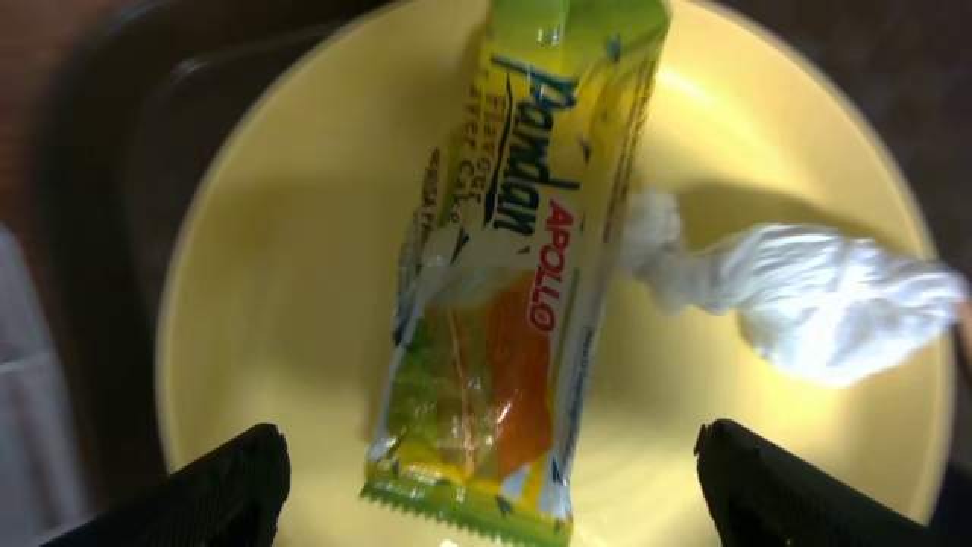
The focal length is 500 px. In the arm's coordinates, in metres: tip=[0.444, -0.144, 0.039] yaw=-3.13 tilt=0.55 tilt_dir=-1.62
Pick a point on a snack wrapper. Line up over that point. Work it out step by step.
Snack wrapper: at (518, 222)
Where the gripper would land: (480, 420)
Offset right in the picture ≈ 0.009 m
Offset up in the picture ≈ 0.050 m
Picture right, in the arm's axes = (cos(yaw), sin(yaw)) = (cos(-3.13), sin(-3.13)) = (-1.000, -0.012)
Picture up, in the arm's axes = (-sin(yaw), cos(yaw)) = (0.012, -1.000)
Move = offset right × picture right + offset up × picture up = 0.009 × (-1.000, -0.012) + 0.050 × (0.012, -1.000) = (-0.008, -0.050) m
Goal = tip + move = (0.444, -0.144) + (-0.008, -0.050) = (0.436, -0.194) m
Length of the move = √((-0.008)² + (-0.050)²) = 0.051 m
Lined up before the move (within 0.02 m)? 0.051 ≥ 0.02, so no
